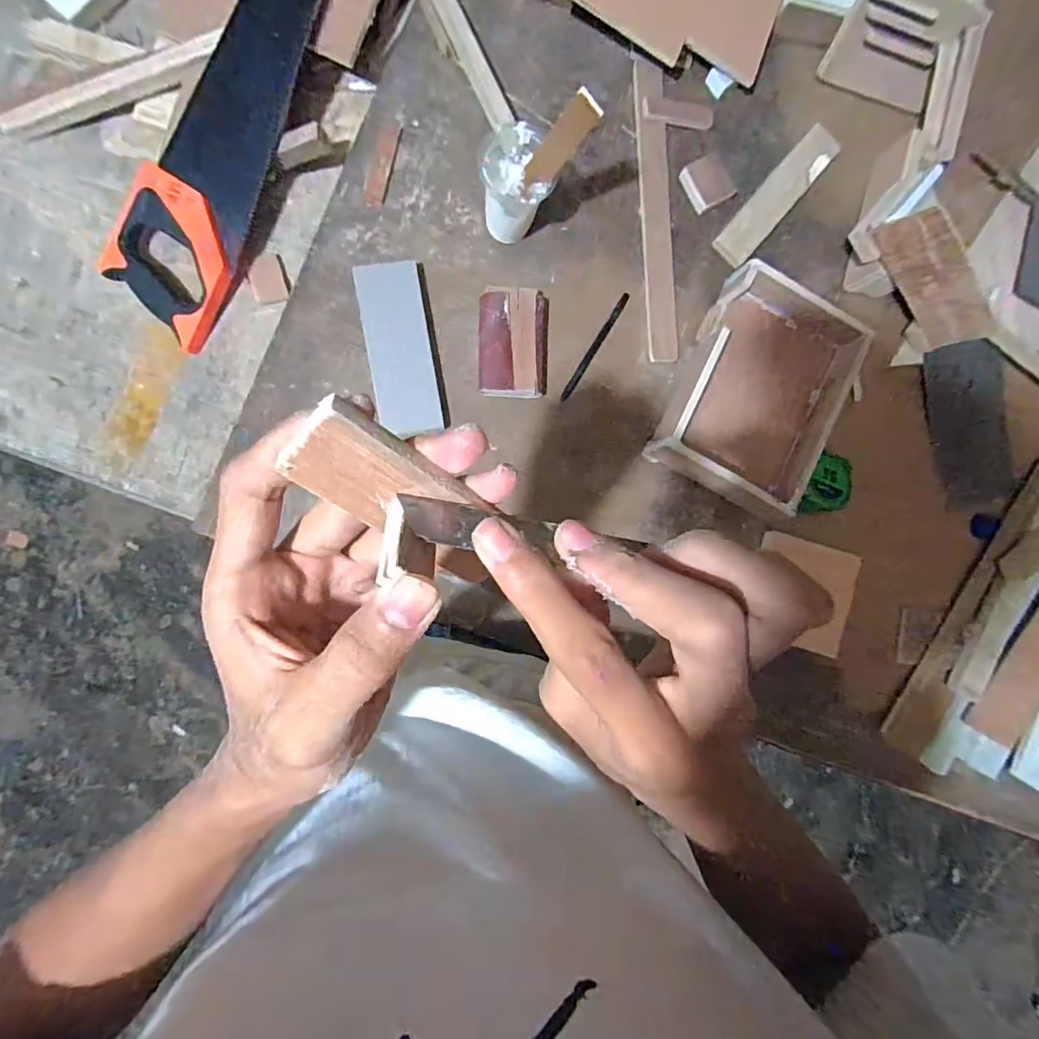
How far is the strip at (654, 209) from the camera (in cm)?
56.7
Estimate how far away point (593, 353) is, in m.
0.563
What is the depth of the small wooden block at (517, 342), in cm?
54.6
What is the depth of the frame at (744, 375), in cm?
51.8
